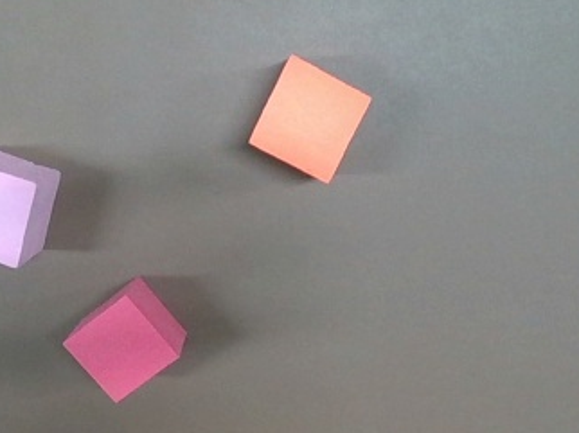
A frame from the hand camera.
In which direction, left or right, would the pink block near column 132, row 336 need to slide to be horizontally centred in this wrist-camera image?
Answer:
right
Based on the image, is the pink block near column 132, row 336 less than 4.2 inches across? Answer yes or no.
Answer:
yes
